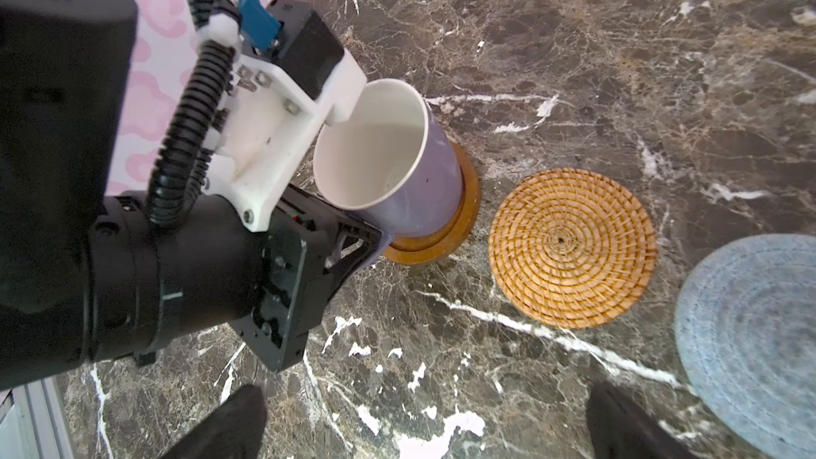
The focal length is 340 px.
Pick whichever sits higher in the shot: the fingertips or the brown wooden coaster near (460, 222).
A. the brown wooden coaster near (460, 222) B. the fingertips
A.
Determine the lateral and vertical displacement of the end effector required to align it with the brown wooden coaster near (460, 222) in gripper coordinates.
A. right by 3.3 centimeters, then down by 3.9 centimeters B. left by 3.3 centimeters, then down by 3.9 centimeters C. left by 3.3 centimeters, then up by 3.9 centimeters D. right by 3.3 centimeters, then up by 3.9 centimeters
A.
